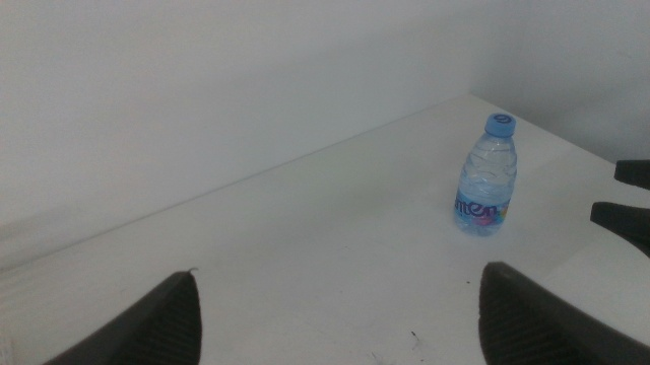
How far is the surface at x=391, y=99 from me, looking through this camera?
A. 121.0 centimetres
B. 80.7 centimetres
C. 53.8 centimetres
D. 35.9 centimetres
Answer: B.
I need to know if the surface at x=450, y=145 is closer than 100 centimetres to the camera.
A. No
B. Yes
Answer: B.
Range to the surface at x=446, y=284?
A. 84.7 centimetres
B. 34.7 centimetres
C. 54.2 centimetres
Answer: C.
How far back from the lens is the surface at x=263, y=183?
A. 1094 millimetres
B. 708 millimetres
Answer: B.
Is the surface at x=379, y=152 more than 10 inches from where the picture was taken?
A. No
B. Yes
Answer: B.
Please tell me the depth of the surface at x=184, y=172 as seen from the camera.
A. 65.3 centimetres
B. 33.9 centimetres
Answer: A.
